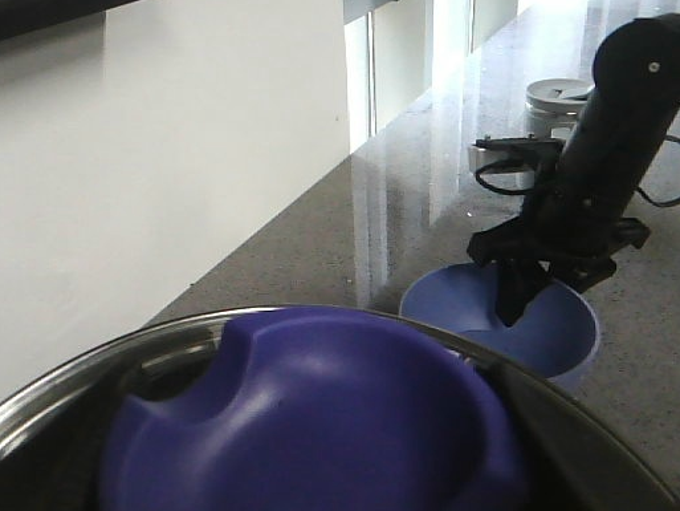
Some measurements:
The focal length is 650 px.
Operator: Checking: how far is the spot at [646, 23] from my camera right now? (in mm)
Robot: 431
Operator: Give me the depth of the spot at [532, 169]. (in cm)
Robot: 55.6
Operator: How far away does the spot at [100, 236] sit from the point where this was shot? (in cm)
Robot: 54.2
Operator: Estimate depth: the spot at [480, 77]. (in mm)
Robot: 1166
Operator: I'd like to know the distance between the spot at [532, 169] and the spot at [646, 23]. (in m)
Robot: 0.152
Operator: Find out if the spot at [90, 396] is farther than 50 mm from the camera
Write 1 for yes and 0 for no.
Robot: 1
